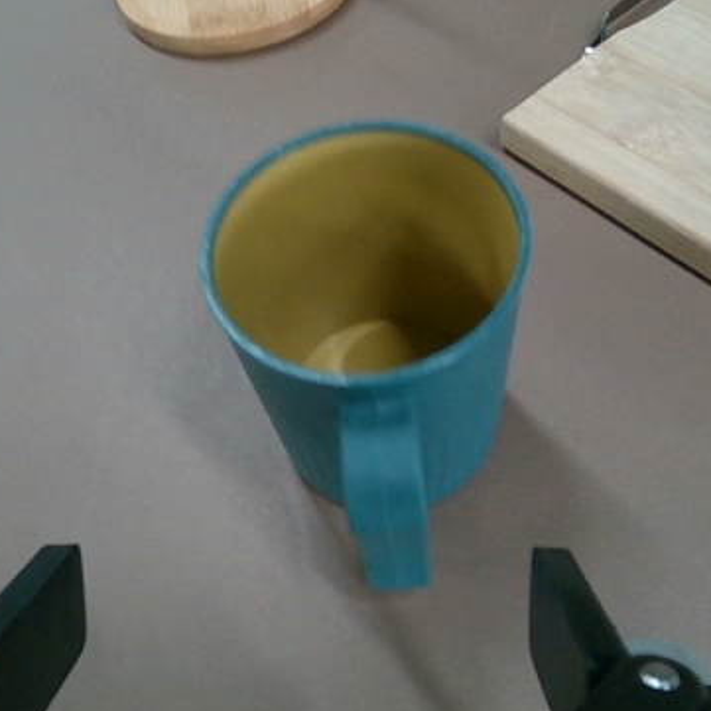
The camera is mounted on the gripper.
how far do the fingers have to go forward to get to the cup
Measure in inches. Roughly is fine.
approx. 4 in
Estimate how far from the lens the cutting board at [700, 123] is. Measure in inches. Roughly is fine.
approx. 12 in
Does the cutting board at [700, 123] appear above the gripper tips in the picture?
yes
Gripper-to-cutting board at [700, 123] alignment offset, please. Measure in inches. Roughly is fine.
6 in right, 5 in up
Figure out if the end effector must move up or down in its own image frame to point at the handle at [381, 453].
up
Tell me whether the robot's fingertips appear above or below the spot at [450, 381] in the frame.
below
